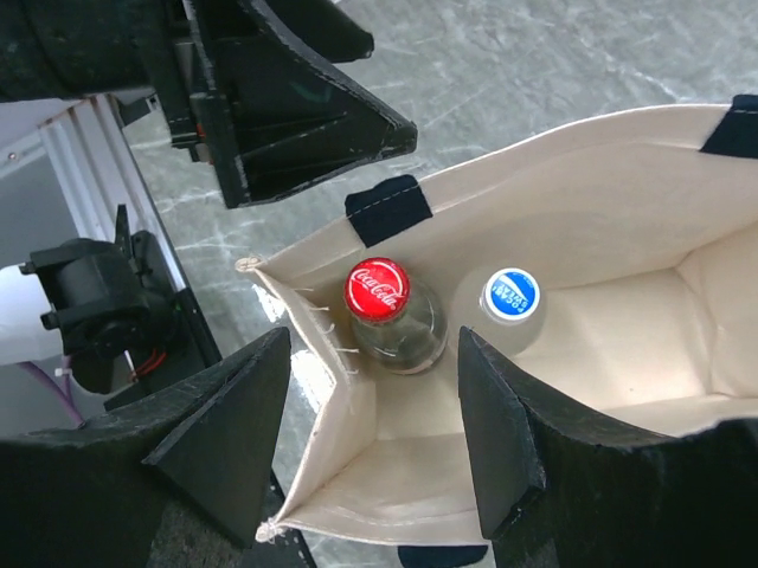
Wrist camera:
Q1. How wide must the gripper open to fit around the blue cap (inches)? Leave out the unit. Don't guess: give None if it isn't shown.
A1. 1.2

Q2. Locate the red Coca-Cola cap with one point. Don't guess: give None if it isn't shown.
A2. (379,289)

